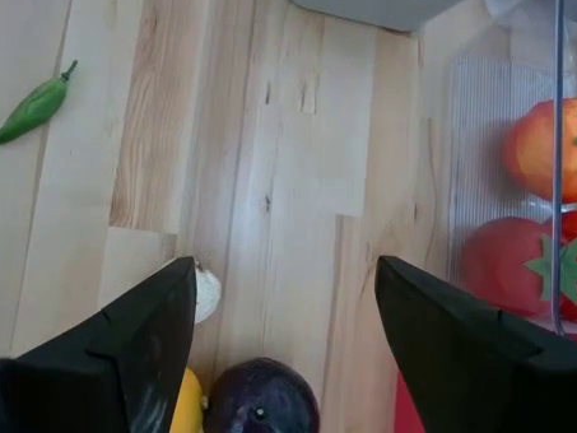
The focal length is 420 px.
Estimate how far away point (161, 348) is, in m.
0.076
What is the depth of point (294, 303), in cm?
28.4
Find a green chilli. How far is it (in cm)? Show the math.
Position in the image: (37, 107)
Endpoints: (2, 143), (71, 74)
Apparent size = √((71 - 2)² + (143 - 74)²) = 98 px
Real size ≈ 5.8 cm
Depth = focal length × real size / apparent size = 420 × 5.8 / 98 = 24.9 cm
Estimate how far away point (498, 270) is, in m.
0.274
